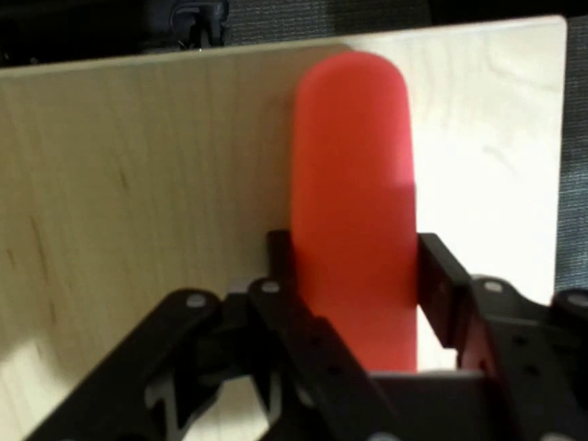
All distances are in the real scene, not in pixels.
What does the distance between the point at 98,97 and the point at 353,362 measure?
0.362ft

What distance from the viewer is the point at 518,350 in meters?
0.10

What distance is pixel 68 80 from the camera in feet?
0.47

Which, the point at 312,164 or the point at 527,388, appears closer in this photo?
the point at 527,388

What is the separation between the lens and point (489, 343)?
101 millimetres

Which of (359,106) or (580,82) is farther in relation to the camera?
(580,82)

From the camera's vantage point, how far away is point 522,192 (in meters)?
0.18

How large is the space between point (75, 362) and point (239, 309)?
0.08m

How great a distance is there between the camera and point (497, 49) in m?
0.17

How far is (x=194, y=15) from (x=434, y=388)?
2.307 ft

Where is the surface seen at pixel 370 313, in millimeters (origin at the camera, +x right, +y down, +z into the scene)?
(23, 29, 155)

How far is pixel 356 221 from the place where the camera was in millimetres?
150

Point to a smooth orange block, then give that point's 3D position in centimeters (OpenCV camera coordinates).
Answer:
(354, 168), at (1.8, -1.5, 14.7)

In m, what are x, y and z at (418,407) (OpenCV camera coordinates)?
(0.022, 0.033, 0.089)

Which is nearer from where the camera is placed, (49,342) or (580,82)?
(49,342)

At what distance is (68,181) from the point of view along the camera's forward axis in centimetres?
15.2

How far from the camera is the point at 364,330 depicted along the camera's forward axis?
15.6cm

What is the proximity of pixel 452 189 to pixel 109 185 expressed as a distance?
117 mm
